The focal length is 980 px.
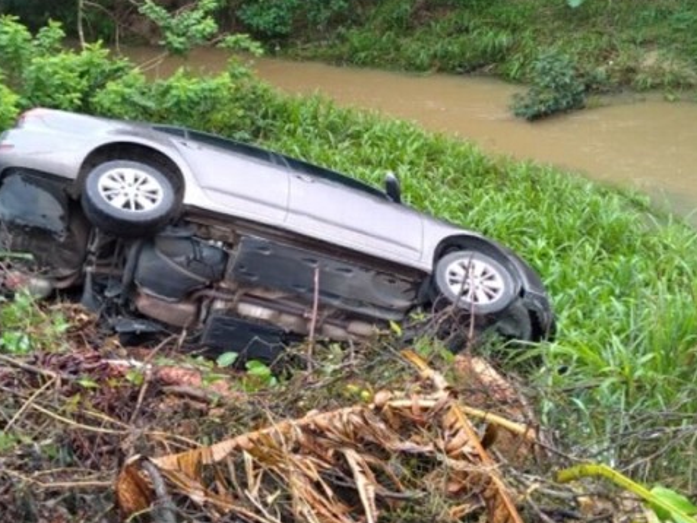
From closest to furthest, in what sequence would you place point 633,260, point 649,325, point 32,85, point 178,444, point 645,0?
point 178,444 → point 649,325 → point 633,260 → point 32,85 → point 645,0

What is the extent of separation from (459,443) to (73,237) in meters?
2.97

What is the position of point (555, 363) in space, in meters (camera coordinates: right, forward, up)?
(0.96, 4.64, -0.47)

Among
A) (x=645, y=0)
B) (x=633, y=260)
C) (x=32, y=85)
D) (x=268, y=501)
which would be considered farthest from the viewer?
(x=645, y=0)

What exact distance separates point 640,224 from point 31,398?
5966 millimetres

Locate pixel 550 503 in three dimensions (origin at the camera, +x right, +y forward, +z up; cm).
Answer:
(47, 235, -56)

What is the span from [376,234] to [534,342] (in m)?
0.96

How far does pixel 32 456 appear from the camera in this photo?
259cm

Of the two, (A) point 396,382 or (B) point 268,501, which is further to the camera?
(A) point 396,382

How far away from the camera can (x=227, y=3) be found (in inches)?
646

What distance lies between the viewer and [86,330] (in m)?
3.81

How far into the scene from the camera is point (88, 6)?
16123 mm

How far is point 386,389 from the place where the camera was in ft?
9.02

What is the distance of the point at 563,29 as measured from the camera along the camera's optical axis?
13983mm

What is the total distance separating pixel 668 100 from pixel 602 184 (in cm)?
343

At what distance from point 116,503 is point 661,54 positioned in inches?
473

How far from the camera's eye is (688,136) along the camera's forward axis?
1083 cm

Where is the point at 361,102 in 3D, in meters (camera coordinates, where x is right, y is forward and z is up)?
(0.17, 12.61, 2.04)

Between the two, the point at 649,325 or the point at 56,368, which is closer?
the point at 56,368

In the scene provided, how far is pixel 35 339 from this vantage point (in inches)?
132

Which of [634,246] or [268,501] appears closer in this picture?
[268,501]

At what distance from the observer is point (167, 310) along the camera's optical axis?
15.4 feet

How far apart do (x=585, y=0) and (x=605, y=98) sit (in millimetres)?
2708
